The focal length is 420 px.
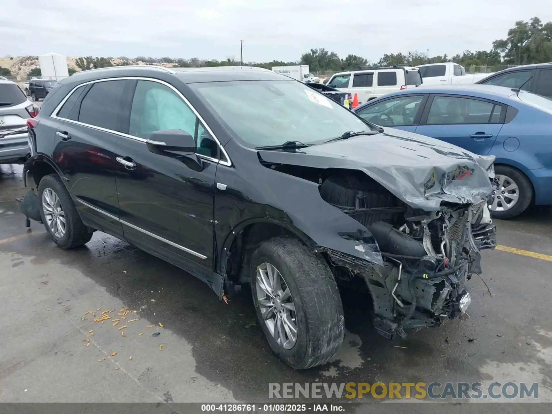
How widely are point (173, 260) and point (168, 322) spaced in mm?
497

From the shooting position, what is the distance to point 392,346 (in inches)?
119

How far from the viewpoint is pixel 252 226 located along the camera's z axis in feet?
9.62

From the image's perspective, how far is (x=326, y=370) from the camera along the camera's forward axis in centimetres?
279

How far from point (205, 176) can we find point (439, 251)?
5.41 ft

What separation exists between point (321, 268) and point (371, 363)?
83cm

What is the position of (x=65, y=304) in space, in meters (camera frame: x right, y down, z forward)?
(-1.84, 0.86, 3.66)

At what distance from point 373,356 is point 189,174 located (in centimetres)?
185

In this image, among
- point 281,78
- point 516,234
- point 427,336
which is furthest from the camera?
point 516,234

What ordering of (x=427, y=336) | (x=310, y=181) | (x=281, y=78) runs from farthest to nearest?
(x=281, y=78)
(x=427, y=336)
(x=310, y=181)

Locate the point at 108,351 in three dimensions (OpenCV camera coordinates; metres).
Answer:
(-1.21, 1.04, 3.02)

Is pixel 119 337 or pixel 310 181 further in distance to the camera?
pixel 119 337

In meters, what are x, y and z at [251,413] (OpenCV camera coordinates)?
(-0.14, 1.21, 2.46)

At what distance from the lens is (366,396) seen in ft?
8.42

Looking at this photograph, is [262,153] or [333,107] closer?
[262,153]

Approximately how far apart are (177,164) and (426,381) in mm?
2289

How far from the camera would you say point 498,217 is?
546cm

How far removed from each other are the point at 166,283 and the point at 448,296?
2.55 meters

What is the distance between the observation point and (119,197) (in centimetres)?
373

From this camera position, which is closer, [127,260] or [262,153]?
[262,153]

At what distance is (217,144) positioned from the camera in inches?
117

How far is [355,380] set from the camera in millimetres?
2689

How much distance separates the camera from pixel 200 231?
10.3ft
